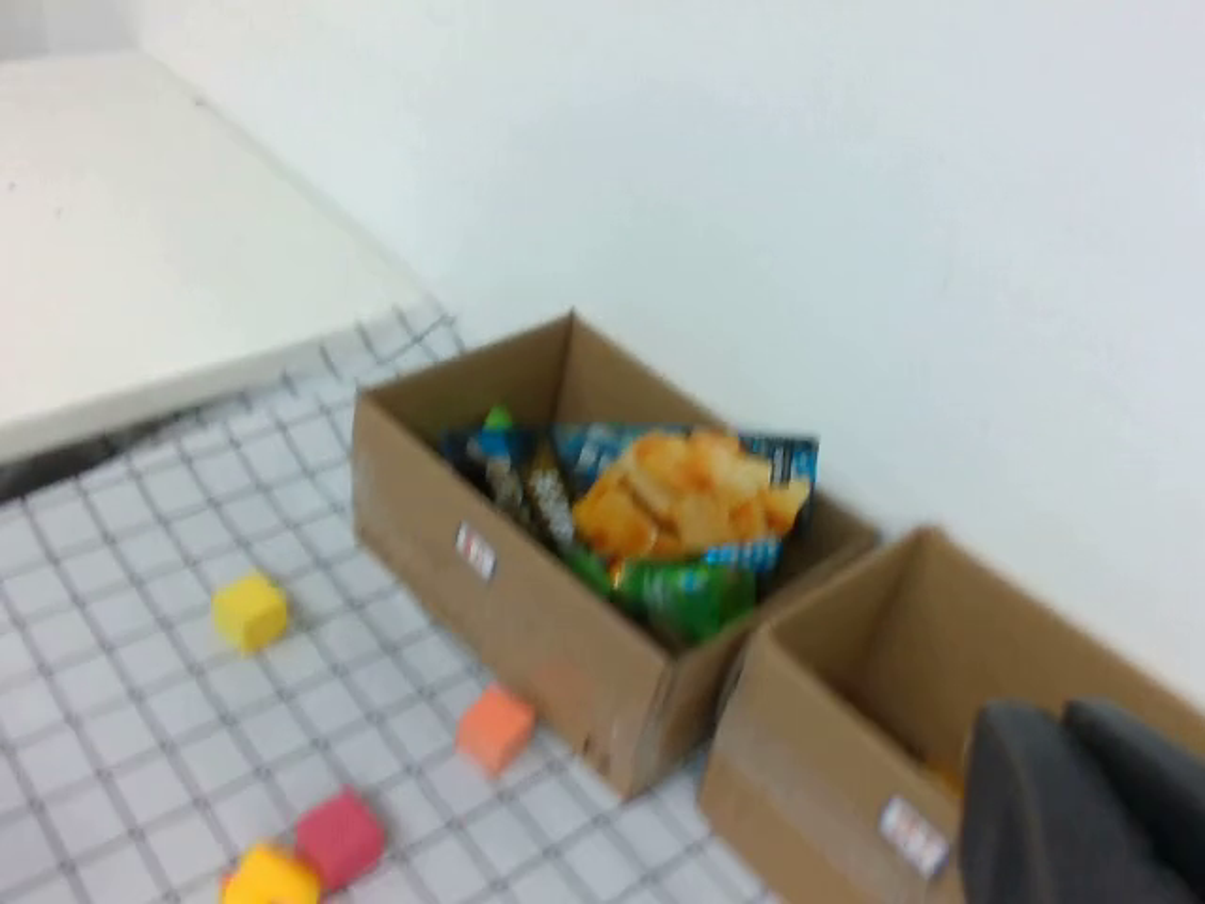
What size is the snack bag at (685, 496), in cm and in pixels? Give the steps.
Actual size ≈ 14.3 cm
Edges: (576, 487), (804, 506)
Size in pixels = √((804 - 576)² + (506 - 487)²) = 229 px
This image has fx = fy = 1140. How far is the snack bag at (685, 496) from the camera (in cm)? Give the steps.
Depth = focal length × actual size / size in pixels = 1140 × 14.3 / 229 = 71.2 cm
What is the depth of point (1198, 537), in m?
0.611
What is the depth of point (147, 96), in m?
1.278
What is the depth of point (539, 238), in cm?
93.7
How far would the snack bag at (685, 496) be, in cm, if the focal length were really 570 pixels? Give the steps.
Depth = focal length × actual size / size in pixels = 570 × 14.3 / 229 = 35.6 cm
